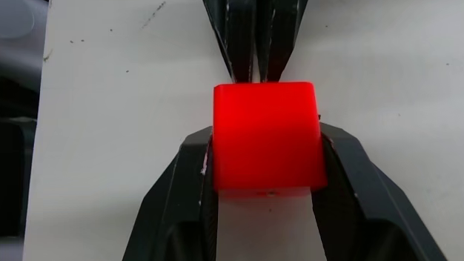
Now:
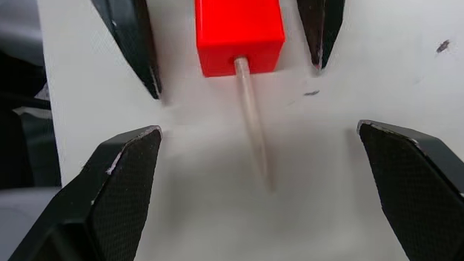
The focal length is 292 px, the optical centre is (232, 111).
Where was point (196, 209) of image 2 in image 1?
out of view
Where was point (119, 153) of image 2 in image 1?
on the gripper
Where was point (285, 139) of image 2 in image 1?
out of view
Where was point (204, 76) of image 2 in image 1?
moved
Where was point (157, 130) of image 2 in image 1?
on the gripper
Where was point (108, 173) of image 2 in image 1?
on the gripper
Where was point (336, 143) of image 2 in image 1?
out of view
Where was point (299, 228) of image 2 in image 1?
out of view
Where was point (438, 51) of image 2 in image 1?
out of view
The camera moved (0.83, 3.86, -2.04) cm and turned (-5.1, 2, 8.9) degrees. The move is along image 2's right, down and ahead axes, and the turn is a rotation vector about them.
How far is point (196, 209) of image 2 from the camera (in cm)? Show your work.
In image 1: out of view, so can't triangulate
Depth ≈ 10.3 cm
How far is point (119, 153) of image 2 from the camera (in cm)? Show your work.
In image 1: it moves with the camera, so can't triangulate
Depth ≈ 7.0 cm
